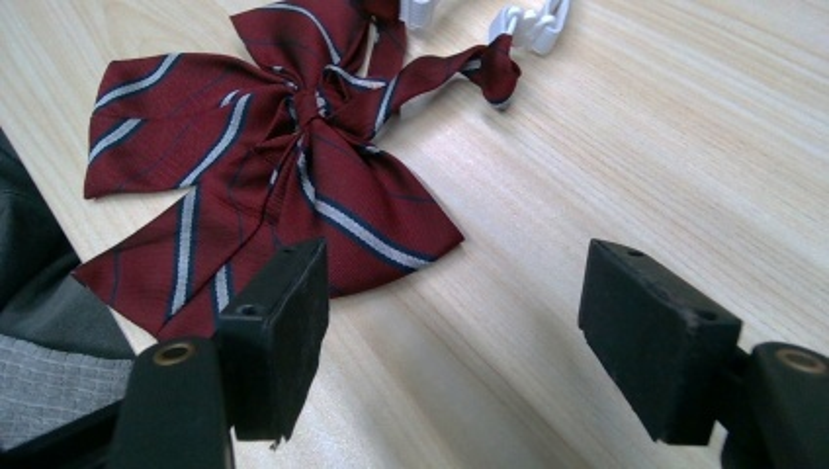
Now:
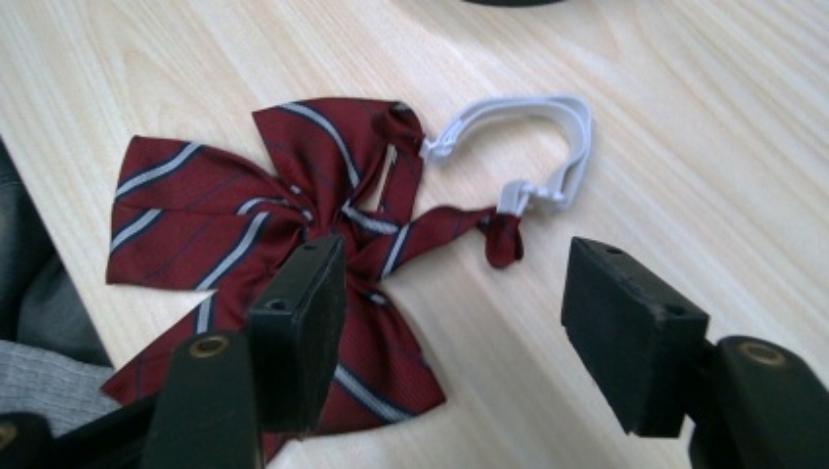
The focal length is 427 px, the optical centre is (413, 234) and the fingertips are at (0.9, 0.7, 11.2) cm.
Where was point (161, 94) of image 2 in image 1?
[140, 32]
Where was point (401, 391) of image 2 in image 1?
[412, 237]
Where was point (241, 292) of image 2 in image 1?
[228, 171]
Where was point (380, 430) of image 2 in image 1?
[395, 285]
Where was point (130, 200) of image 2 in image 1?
[108, 111]
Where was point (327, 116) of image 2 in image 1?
[304, 5]
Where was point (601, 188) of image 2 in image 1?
[590, 26]
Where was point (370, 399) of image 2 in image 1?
[380, 245]
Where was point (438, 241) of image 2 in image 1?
[429, 85]
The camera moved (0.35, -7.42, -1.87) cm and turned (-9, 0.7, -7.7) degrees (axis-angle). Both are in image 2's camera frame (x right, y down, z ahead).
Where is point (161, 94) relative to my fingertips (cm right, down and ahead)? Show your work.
Same point in image 1: (140, 32)
Lens distortion: small
Corrected for the turn = (140, 32) rotated by (9, -0.7, 7.7) degrees = (142, -100)
Parallax in y = -100 - 94 = -194 px
Pixels from centre = -100 - 234 = -334 px
Depth = (focal length * move down - pixels from centre * move ahead) / parallax = (427 * (-7.42) - (-334) * (-1.87)) / (-194) = (-3168.34 - 624.58) / (-194) = -3792.92 / (-194) = 19.6 cm
Right of the camera ~ -11.7 cm
Down from the camera ~ -6.5 cm
From the fingertips = (right, down, depth) - fingertips = (-11.7, -6.5, 19.6) - (0.9, 0.7, 11.2) = (-12.6, -7.2, 8.4) cm
Between the fingers? no
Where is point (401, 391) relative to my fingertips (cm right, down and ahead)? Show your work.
Same point in image 1: (412, 237)
Lens distortion: small
Corrected for the turn = (412, 237) rotated by (9, -0.7, 7.7) degrees = (411, 169)
Parallax in y = 169 - 391 = -222 px
Pixels from centre = 169 - 234 = -65 px
Depth = (focal length * move down - pixels from centre * move ahead) / parallax = (427 * (-7.42) - (-65) * (-1.87)) / (-222) = (-3168.34 - 121.55) / (-222) = -3289.89 / (-222) = 14.8 cm
Right of the camera = (x - centre x) * depth / focal length = (401 - 413) * 14.8 / 427 = -0.4 cm
Down from the camera = (y - centre y) * depth / focal length = (391 - 234) * 14.8 / 427 = 5.4 cm
From the fingertips = (right, down, depth) - fingertips = (-0.4, 5.4, 14.8) - (0.9, 0.7, 11.2) = (-1.3, 4.7, 3.6) cm
Between the fingers? no
